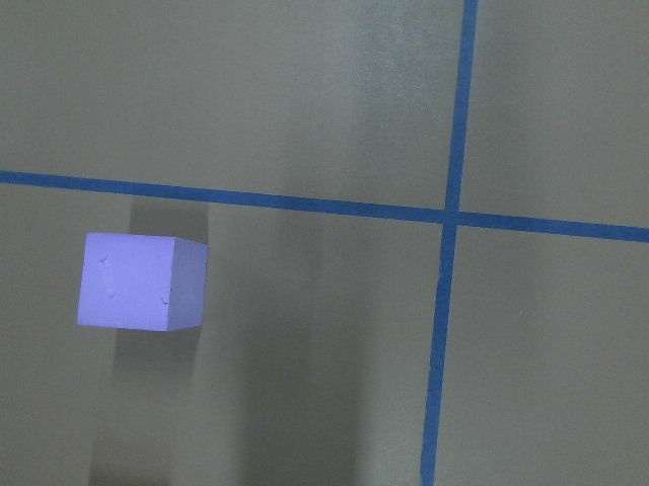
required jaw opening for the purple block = 8.3 cm
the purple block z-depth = 30.2 cm
